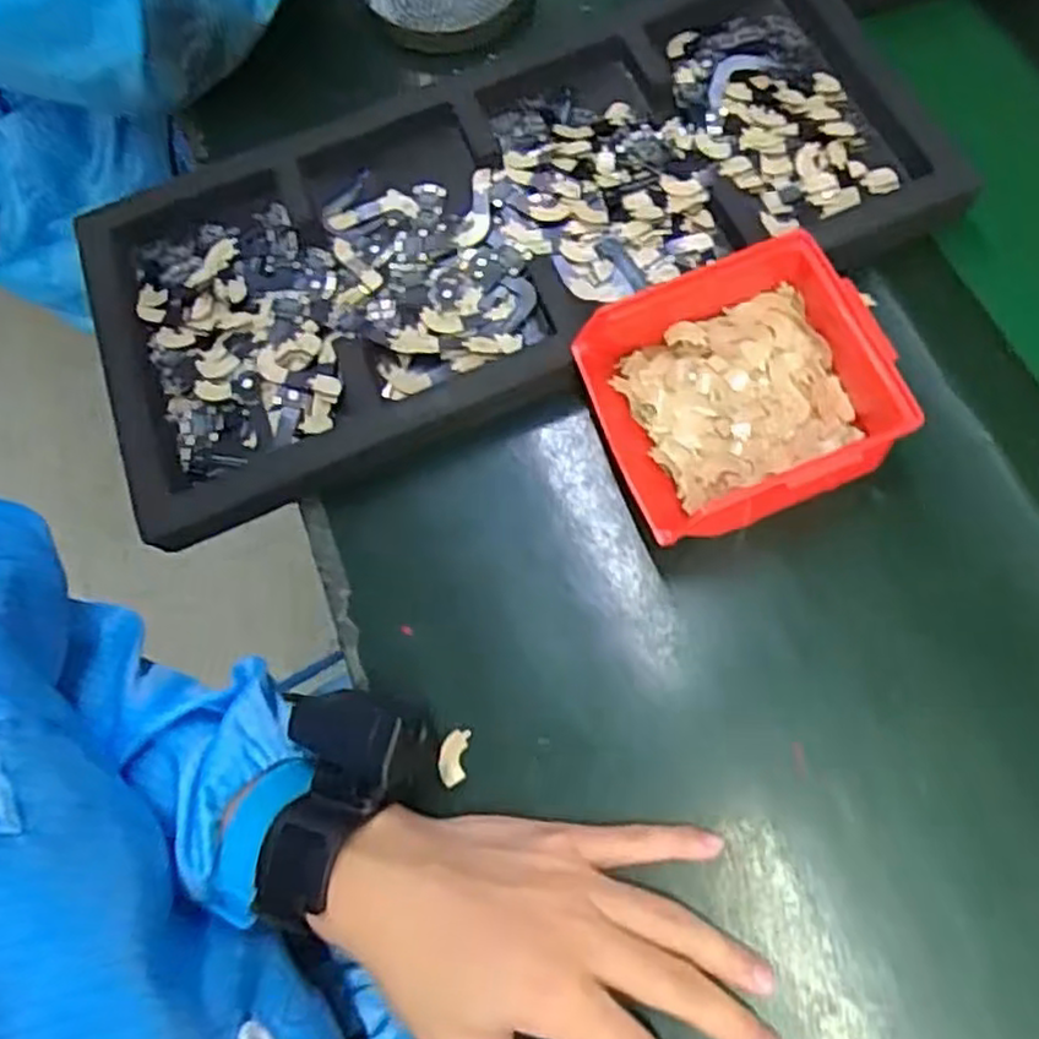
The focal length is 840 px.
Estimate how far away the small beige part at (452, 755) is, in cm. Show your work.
Edge pixels: (457, 728), (449, 789)
Actual size ≈ 2.9 cm
Size in pixels = sqrt((457 - 449)^2 + (789 - 728)^2) = 62 px
Depth = focal length * actual size / size in pixels = 840 * 2.9 / 62 = 39.3 cm
